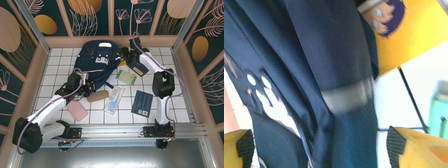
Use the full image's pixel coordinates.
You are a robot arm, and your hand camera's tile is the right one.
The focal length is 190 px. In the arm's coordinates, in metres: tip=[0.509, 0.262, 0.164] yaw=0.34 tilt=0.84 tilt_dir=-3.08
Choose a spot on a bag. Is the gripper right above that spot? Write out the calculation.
Bag: at (306, 70)
Spot straight below the gripper: (426, 75)
Gap right in the picture ≈ -0.046 m
Gap up in the picture ≈ 0.020 m
Picture right, in the arm's axes = (cos(yaw), sin(yaw)) = (cos(0.34), sin(0.34)) = (0.943, 0.333)
Picture up, in the arm's axes = (-sin(yaw), cos(yaw)) = (-0.333, 0.943)
Move = gap right × picture right + gap up × picture up = -0.046 × (0.943, 0.333) + 0.020 × (-0.333, 0.943) = (-0.050, 0.004) m
Goal = tip + move = (0.509, 0.262) + (-0.050, 0.004) = (0.459, 0.266) m
Length of the move = √((-0.050)² + 0.004²) = 0.050 m
Lined up (within 0.02 m)? 0.050 ≥ 0.02, so no
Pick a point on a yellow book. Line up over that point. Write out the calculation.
Yellow book: at (410, 26)
Spot straight below the gripper: (426, 75)
Gap right in the picture ≈ -0.013 m
Gap up in the picture ≈ 0.047 m
Picture right, in the arm's axes = (cos(yaw), sin(yaw)) = (cos(0.34), sin(0.34)) = (0.943, 0.333)
Picture up, in the arm's axes = (-sin(yaw), cos(yaw)) = (-0.333, 0.943)
Move = gap right × picture right + gap up × picture up = -0.013 × (0.943, 0.333) + 0.047 × (-0.333, 0.943) = (-0.028, 0.040) m
Goal = tip + move = (0.509, 0.262) + (-0.028, 0.040) = (0.481, 0.302) m
Length of the move = √((-0.028)² + 0.040²) = 0.049 m
Lined up before moving (within 0.02 m)? 0.049 ≥ 0.02, so no
